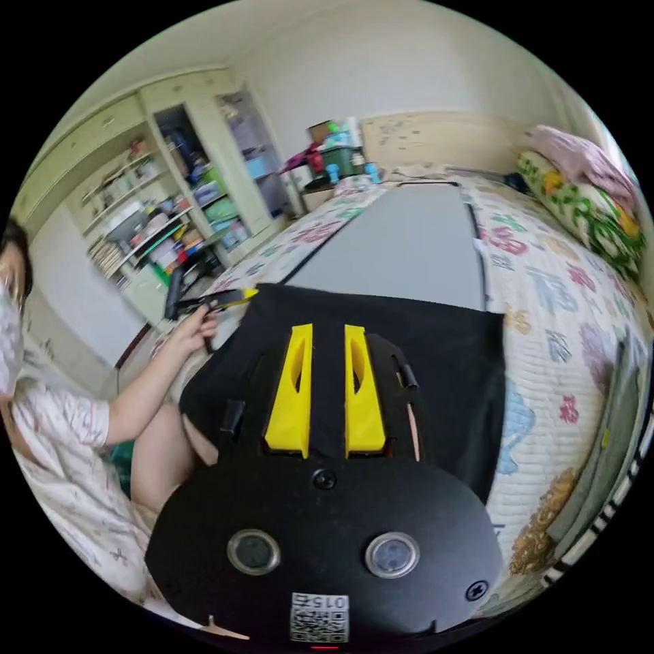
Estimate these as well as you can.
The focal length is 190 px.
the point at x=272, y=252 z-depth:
103 cm
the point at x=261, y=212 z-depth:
307 cm
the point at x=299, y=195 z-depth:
249 cm
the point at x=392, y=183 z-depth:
153 cm
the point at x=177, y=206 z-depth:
203 cm
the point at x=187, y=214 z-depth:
221 cm
